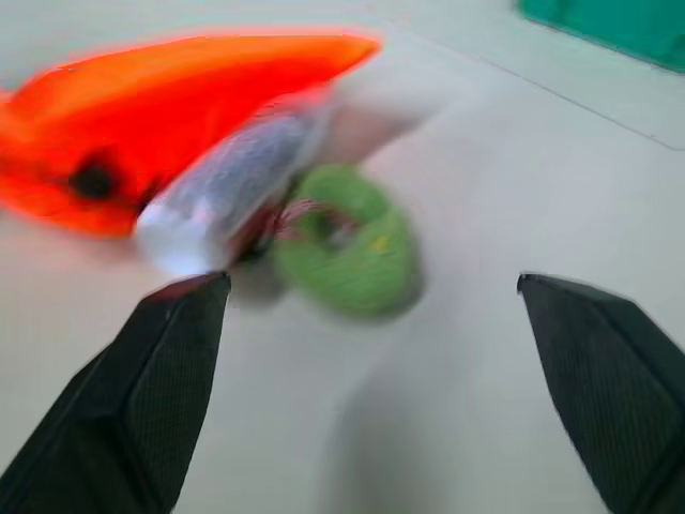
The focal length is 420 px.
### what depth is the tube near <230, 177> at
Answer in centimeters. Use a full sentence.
The tube near <230, 177> is at a depth of 16 cm.

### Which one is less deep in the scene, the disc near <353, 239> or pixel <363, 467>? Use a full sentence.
The disc near <353, 239> and pixel <363, 467> differ in depth, and the closer of them is pixel <363, 467>.

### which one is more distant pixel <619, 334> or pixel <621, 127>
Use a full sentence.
From the camera's viewpoint, the farther of pixel <619, 334> and pixel <621, 127> is pixel <621, 127>.

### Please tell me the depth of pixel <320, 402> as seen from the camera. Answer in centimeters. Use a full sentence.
Along the camera's viewing axis, pixel <320, 402> is 14 cm out.

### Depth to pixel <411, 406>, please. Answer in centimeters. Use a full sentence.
The scene depth at pixel <411, 406> is 13 cm.

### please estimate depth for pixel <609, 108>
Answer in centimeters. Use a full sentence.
Relative to the camera, pixel <609, 108> sits at a depth of 25 cm.

